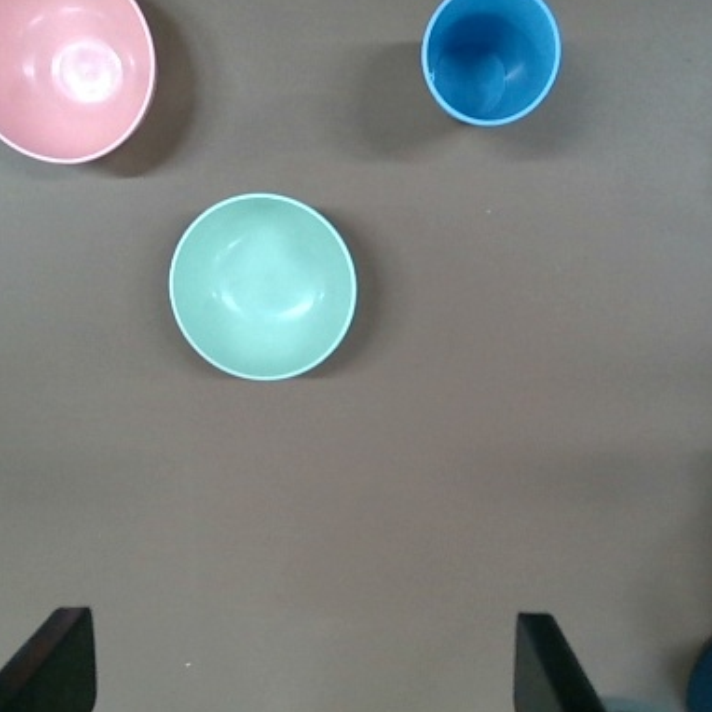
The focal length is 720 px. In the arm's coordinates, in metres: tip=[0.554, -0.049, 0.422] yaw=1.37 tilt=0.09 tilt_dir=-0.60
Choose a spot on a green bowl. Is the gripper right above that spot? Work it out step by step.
Green bowl: at (261, 284)
Going straight down, the gripper lands at: (358, 336)
Error right in the picture ≈ -0.075 m
Error up in the picture ≈ 0.044 m
Picture right, in the arm's axes = (cos(yaw), sin(yaw)) = (cos(1.37), sin(1.37)) = (0.199, 0.980)
Picture up, in the arm's axes = (-sin(yaw), cos(yaw)) = (-0.980, 0.199)
Move = error right × picture right + error up × picture up = -0.075 × (0.199, 0.980) + 0.044 × (-0.980, 0.199) = (-0.058, -0.065) m
Target = tip + move = (0.554, -0.049) + (-0.058, -0.065) = (0.496, -0.114) m
Length of the move = √((-0.058)² + (-0.065)²) = 0.087 m
Lined up (within 0.02 m)? 0.087 ≥ 0.02, so no
